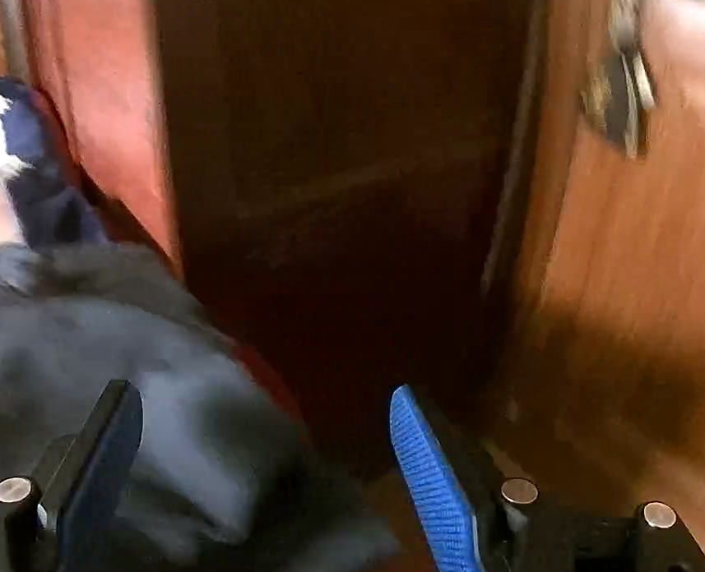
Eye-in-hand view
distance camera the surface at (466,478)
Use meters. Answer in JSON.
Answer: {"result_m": 0.086}
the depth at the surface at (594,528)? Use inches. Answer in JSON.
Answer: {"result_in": 3.0}
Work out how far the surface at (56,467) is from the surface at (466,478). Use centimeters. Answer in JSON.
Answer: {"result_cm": 7.3}
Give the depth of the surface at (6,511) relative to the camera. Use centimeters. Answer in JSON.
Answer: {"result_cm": 5.9}
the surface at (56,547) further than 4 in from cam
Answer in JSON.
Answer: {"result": false}
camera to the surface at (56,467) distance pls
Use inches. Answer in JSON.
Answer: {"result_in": 3.0}
